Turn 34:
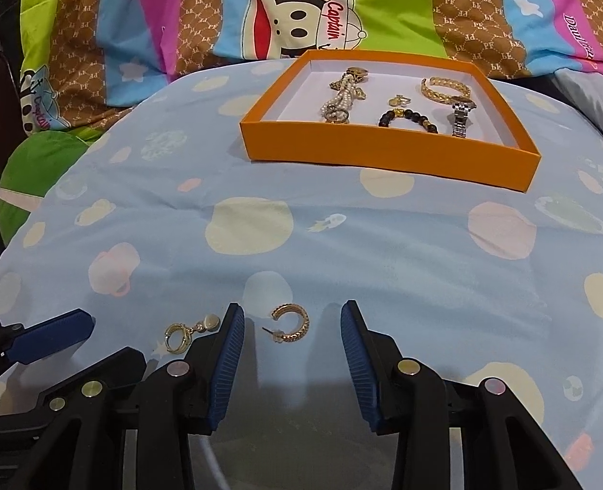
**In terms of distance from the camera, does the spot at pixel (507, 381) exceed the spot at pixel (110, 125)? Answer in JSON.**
{"answer": false}

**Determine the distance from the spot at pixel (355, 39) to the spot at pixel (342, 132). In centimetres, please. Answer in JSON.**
{"answer_cm": 35.7}

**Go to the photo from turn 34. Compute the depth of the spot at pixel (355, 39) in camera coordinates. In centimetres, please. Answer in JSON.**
{"answer_cm": 40.1}

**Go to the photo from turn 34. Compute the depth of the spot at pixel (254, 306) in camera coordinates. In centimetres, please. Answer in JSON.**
{"answer_cm": 13.8}

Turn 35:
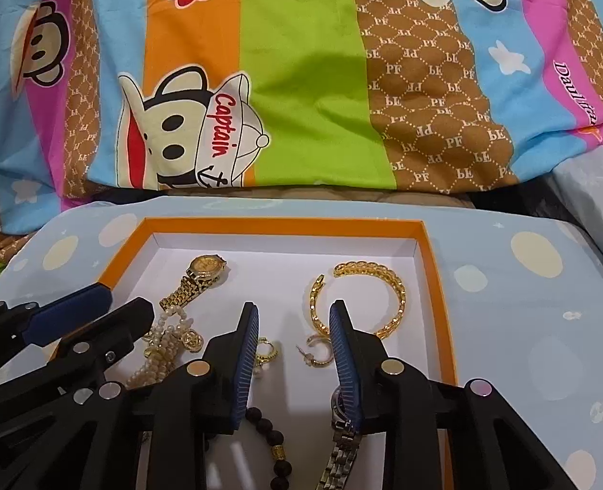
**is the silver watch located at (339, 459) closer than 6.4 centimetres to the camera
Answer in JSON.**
{"answer": false}

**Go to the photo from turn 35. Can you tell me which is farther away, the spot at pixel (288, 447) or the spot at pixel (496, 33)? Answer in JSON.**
{"answer": "spot at pixel (496, 33)"}

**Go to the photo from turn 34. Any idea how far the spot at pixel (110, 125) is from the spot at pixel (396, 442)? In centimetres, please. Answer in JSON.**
{"answer_cm": 66.1}

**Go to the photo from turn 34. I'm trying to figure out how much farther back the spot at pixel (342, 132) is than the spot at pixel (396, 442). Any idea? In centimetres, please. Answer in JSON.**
{"answer_cm": 8.3}

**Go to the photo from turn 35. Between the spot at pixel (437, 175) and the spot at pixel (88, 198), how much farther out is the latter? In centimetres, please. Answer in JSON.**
{"answer_cm": 9.5}

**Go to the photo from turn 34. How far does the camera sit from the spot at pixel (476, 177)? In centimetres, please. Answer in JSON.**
{"answer_cm": 16.8}

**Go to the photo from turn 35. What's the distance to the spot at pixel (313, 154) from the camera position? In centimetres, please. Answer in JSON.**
{"answer_cm": 32.0}

